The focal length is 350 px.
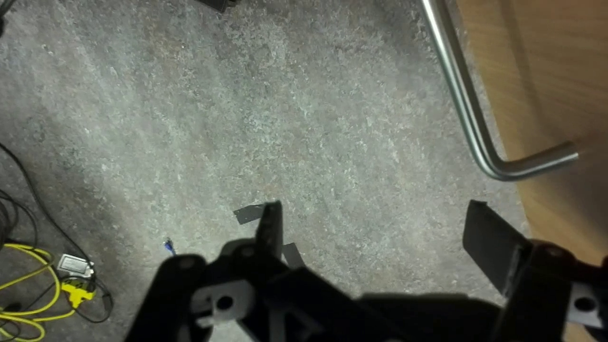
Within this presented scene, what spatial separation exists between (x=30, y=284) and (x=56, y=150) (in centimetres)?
56.0

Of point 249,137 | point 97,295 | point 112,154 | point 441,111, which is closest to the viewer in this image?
point 441,111

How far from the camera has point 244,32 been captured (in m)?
0.858

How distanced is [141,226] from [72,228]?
0.788 ft

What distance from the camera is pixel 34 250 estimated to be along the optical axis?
3.860 ft

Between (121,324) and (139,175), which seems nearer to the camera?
(139,175)

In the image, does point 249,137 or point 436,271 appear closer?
point 249,137

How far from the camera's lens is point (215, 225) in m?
1.079

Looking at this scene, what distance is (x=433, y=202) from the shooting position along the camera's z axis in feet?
3.169

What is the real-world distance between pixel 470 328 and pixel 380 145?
861 millimetres

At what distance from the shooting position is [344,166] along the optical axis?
95.7cm

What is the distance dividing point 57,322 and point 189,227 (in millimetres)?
707

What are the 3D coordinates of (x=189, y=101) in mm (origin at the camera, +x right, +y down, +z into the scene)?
(-313, -189, 940)

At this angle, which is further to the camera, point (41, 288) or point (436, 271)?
point (41, 288)

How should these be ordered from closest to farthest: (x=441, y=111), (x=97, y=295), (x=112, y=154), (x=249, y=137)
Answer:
1. (x=441, y=111)
2. (x=249, y=137)
3. (x=112, y=154)
4. (x=97, y=295)

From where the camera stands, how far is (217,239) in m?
1.097

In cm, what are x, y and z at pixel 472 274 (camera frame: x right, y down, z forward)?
(49.6, 30.6, 103.6)

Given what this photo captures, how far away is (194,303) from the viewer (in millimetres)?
96

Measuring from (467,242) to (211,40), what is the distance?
86.1 cm

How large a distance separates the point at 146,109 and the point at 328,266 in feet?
2.316

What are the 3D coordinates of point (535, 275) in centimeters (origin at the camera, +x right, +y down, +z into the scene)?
(6.3, 2.8, 9.5)

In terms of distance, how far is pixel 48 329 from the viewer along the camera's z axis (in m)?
1.316

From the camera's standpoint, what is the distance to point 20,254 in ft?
3.922
